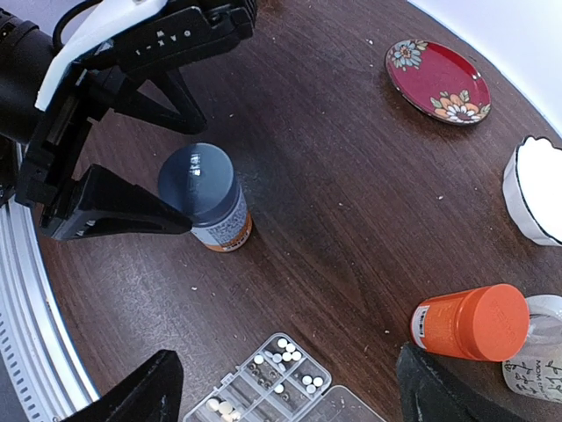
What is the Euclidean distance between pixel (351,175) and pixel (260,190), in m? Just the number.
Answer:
0.095
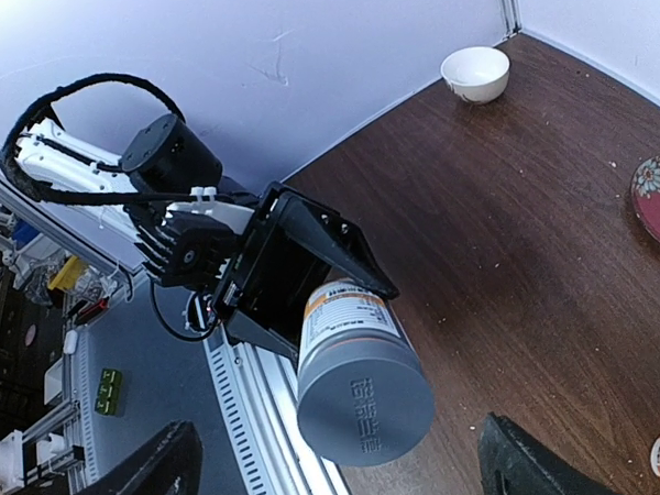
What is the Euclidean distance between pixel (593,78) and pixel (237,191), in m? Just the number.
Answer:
0.624
